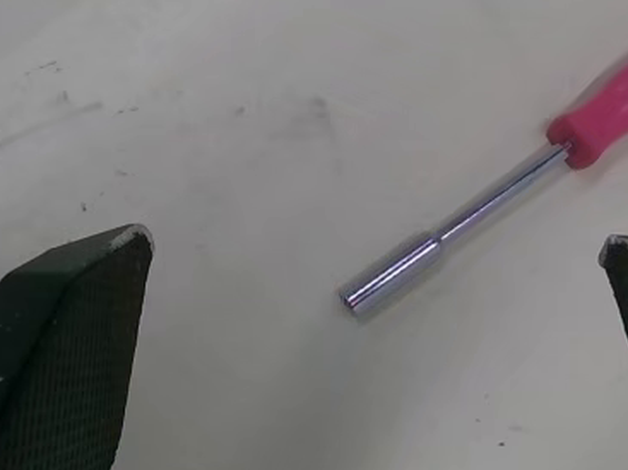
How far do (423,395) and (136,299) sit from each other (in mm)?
121

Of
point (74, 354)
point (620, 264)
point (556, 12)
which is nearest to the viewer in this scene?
point (74, 354)

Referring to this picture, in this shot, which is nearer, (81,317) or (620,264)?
(81,317)

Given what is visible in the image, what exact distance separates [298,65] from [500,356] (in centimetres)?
11.1

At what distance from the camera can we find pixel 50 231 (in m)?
0.201

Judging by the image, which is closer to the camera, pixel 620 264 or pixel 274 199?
pixel 620 264

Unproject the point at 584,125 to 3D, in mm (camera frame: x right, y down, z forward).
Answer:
(84, -34, 205)

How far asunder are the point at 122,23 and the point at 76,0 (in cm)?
1.7

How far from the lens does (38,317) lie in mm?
69

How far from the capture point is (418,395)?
7.80 inches

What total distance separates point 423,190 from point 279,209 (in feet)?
0.150

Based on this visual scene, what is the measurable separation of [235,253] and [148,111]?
0.174 ft

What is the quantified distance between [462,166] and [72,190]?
121mm

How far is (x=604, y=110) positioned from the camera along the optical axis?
20.5 cm

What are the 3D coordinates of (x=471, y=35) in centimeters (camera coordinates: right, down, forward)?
(5.3, -6.8, 22.4)

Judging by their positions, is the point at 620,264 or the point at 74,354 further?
the point at 620,264

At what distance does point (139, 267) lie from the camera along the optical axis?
3.90 inches

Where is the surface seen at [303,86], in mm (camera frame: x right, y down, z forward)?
(-3, -48, 216)

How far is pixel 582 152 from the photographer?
210 mm

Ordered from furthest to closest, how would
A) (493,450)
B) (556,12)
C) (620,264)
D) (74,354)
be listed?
(556,12) → (493,450) → (620,264) → (74,354)

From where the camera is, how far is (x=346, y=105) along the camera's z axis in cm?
21.6

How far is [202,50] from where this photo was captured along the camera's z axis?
0.216m

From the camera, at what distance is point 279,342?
0.654 ft
